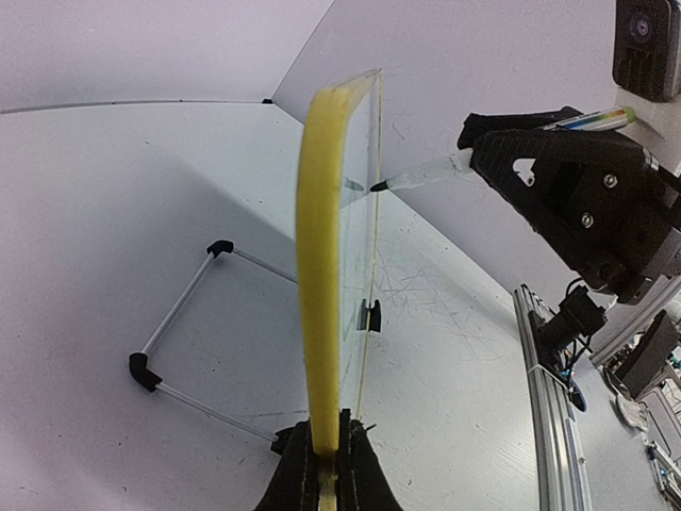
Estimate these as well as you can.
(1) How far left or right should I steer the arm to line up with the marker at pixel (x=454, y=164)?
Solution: 5.0 cm right
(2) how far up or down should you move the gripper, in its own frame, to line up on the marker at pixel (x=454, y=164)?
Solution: 5.8 cm up
